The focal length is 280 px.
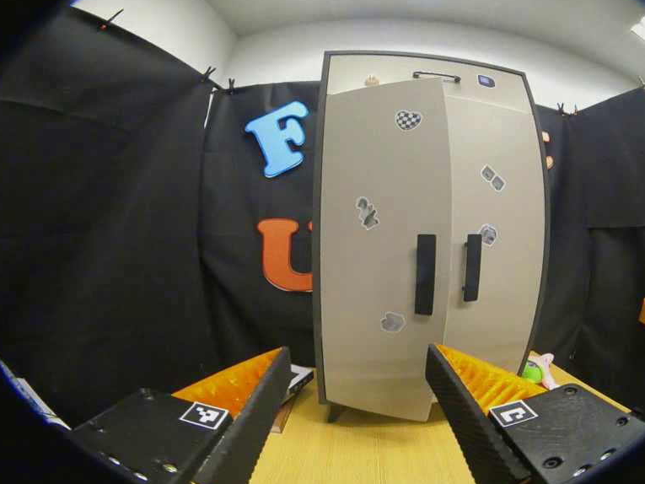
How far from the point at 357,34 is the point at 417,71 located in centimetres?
124.0

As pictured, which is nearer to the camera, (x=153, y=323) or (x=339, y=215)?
(x=339, y=215)

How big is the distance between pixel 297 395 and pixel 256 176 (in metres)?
0.906

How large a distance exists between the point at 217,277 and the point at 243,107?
32.00 inches

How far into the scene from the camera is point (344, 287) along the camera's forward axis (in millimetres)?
467

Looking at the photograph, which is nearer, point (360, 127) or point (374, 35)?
point (360, 127)

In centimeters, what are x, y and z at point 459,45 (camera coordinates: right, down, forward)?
(74.9, -133.8, 103.7)

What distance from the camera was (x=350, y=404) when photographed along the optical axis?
0.500m

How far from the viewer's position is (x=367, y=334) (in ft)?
1.496

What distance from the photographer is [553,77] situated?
0.909 metres

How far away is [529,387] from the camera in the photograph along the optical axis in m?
0.074

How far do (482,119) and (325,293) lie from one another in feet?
1.599

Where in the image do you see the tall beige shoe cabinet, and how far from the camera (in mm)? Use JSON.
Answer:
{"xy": [493, 213], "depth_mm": 412}

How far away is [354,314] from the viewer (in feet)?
1.522

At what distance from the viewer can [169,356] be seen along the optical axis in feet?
2.606

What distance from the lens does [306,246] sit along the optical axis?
1007mm

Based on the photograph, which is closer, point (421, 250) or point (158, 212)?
point (421, 250)

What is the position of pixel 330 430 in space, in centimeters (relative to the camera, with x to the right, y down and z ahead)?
(-0.5, 57.8, 56.2)
